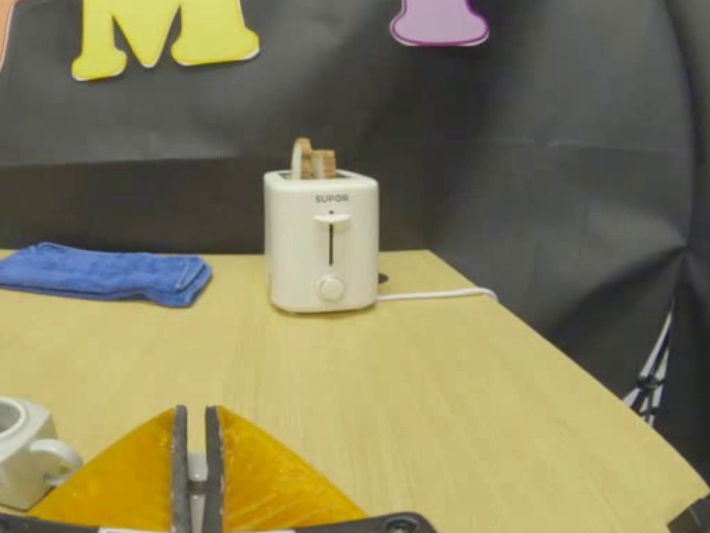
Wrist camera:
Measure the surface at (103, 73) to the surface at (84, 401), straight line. 699 millimeters
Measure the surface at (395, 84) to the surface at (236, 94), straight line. 258 millimeters
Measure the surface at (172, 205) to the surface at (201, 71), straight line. 271 millimeters
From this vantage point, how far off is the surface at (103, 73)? 680 millimeters
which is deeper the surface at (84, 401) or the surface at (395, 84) the surface at (395, 84)
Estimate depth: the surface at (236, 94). 680 millimeters
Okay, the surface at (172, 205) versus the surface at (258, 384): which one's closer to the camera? the surface at (258, 384)
